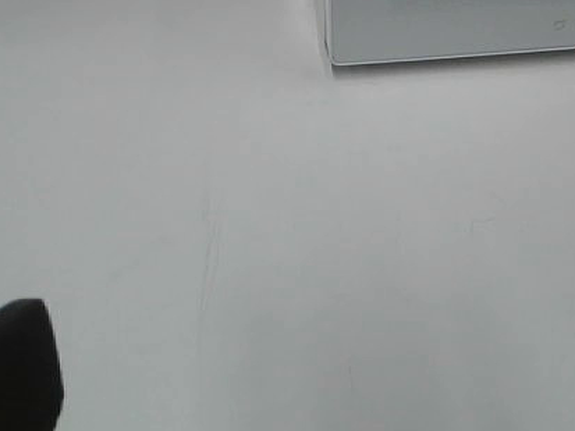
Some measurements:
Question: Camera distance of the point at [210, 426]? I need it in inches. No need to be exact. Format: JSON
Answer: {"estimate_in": 15}

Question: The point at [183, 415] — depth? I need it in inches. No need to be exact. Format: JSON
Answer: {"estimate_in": 15}

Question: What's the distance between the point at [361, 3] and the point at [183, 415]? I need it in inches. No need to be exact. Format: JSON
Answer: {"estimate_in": 11}

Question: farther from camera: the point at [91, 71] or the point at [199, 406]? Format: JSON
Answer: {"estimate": "point at [91, 71]"}

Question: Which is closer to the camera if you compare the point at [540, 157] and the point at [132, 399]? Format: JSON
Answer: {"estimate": "point at [132, 399]"}

